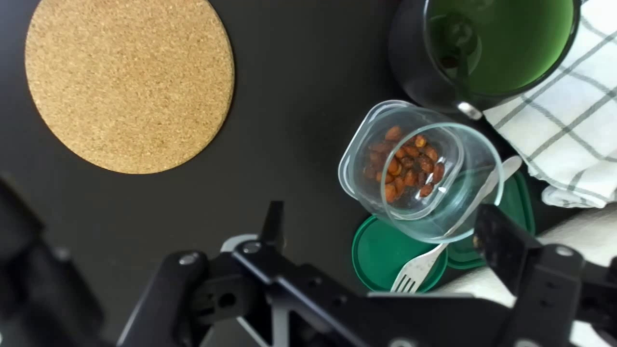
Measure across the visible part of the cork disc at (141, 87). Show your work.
Physical size ≈ 18.7 cm
Edge pixels: (28, 87), (233, 87)
Size in the image = 233 − 28 = 205 px
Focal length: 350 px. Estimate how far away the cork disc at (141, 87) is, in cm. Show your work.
Depth = focal length × physical size / size in the image = 350 × 18.7 / 205 = 31.9 cm
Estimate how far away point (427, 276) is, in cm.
34.1
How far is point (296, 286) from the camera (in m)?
0.089
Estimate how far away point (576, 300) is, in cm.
8.6
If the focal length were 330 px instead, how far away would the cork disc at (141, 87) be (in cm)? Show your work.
Depth = focal length × physical size / size in the image = 330 × 18.7 / 205 = 30.1 cm
